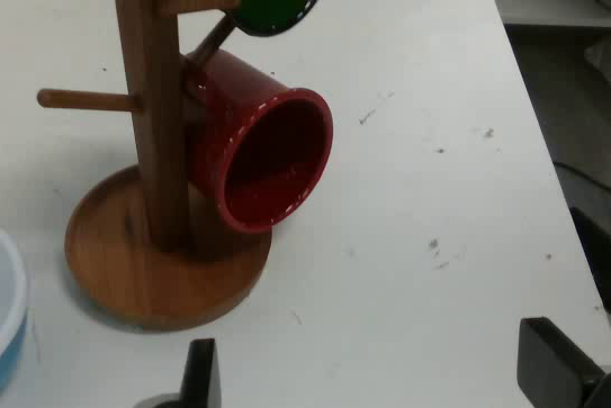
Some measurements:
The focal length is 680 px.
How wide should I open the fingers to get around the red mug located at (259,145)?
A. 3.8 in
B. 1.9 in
A. 3.8 in
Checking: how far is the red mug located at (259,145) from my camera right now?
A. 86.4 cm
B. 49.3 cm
B. 49.3 cm
